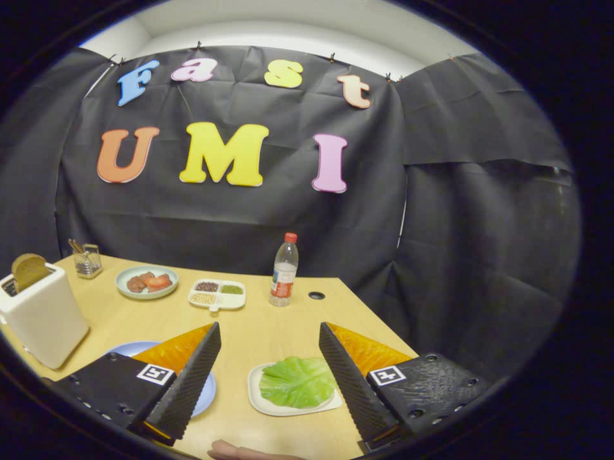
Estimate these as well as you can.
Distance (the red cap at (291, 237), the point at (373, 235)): 57.5 centimetres
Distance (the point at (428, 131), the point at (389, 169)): 35.5 centimetres
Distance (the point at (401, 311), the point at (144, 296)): 106.3 centimetres
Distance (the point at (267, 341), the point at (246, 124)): 91.0 centimetres
